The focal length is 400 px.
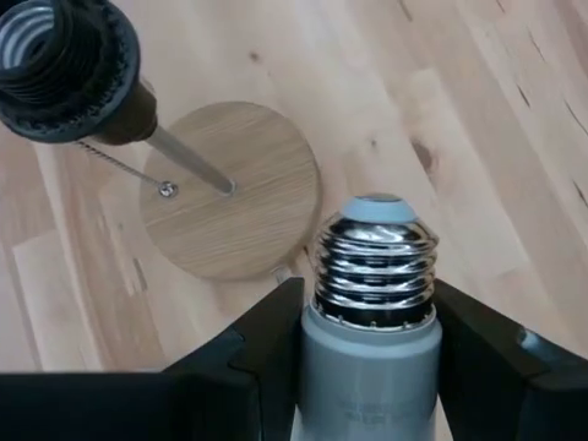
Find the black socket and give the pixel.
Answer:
[48,55]

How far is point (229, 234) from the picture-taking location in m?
0.288

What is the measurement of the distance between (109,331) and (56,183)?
0.453 feet

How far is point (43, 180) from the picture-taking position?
1.189 feet

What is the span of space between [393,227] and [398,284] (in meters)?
0.012

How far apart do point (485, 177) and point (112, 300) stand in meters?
0.314

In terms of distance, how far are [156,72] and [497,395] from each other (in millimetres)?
371

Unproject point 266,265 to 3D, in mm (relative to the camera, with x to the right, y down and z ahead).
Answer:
(-19, 32, 281)

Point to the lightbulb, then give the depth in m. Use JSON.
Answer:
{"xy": [373, 265], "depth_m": 0.077}

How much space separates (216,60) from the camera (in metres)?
0.352

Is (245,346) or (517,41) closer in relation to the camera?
(245,346)

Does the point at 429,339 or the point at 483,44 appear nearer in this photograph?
the point at 429,339

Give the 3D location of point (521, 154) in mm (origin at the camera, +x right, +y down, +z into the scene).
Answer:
(177, -51, 293)

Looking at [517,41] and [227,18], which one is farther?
[227,18]

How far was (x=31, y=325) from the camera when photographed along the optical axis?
1.120 feet

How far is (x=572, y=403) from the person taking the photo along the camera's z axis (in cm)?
4.7

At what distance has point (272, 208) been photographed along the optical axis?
0.935 feet

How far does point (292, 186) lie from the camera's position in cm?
28.6

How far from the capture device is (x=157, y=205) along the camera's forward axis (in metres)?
0.304
